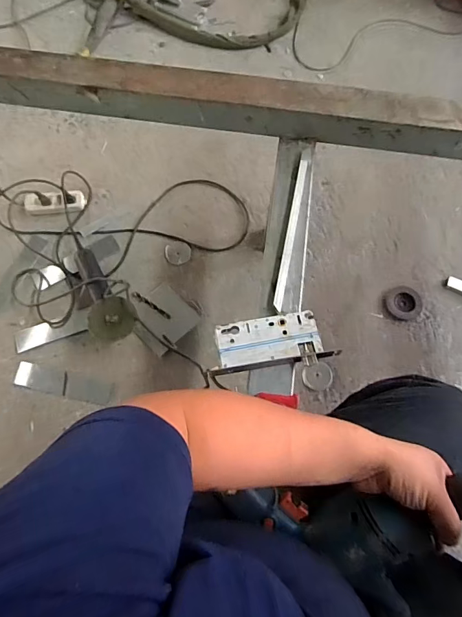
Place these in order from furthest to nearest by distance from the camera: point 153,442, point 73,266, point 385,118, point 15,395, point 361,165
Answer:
1. point 361,165
2. point 73,266
3. point 15,395
4. point 385,118
5. point 153,442

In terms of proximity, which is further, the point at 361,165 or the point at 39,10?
the point at 39,10

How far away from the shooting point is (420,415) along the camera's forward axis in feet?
1.902

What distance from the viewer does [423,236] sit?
122.7 cm

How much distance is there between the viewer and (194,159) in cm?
129.8

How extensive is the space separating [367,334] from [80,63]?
0.924 m

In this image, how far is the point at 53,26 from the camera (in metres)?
1.525

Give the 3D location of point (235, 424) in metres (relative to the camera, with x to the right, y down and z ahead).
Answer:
(0.004, 0.104, 0.371)

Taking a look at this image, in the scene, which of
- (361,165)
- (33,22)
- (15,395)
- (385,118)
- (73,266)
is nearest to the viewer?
(385,118)

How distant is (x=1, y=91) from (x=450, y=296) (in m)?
1.203

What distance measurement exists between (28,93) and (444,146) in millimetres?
878

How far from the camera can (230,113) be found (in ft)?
2.780

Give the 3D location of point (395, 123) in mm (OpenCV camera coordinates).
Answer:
(325, -365, 818)

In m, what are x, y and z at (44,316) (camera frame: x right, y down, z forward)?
(-0.491, 0.021, 1.092)

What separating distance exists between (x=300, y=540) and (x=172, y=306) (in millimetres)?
766

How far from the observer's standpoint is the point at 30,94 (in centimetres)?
88.0

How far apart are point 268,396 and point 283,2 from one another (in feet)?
5.348

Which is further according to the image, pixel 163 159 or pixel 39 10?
pixel 39 10

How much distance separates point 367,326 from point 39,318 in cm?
87.8

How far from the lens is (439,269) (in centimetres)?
118.3

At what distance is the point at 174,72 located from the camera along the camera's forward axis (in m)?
0.846

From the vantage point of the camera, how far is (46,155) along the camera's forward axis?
1316 mm

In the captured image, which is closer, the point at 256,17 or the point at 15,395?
the point at 15,395
